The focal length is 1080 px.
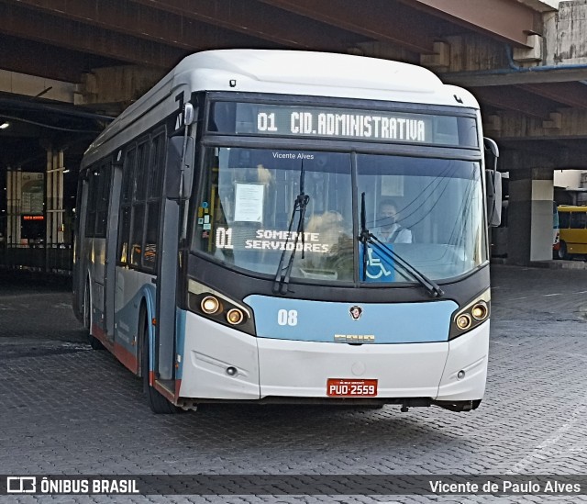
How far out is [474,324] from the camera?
28.9 ft

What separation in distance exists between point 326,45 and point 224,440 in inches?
558

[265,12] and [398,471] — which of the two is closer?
[398,471]

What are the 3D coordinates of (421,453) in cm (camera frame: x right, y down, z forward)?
(102, 160, 862)

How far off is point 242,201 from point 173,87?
1641 mm

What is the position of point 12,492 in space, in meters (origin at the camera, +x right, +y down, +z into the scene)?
(-1.84, 1.57, 7.09)

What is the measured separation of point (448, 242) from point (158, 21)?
1325cm

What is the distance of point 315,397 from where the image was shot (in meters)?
8.30

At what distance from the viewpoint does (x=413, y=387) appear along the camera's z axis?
8.45 meters

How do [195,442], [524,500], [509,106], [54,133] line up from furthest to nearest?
[54,133], [509,106], [195,442], [524,500]

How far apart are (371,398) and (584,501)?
6.27ft

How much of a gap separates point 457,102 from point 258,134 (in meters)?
1.73

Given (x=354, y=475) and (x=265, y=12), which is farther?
(x=265, y=12)

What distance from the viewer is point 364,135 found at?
28.6 feet

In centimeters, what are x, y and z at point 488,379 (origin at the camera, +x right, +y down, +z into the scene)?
(240, 157, 1333)

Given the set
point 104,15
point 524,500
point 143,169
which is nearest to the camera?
point 524,500

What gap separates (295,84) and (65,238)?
55117mm

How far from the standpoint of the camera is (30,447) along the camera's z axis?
8633 mm

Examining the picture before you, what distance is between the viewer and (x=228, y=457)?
325 inches

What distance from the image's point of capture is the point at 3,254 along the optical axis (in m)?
43.7

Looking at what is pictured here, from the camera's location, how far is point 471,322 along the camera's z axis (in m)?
8.77

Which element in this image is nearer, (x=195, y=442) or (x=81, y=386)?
(x=195, y=442)

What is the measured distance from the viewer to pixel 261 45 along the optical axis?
22.9m
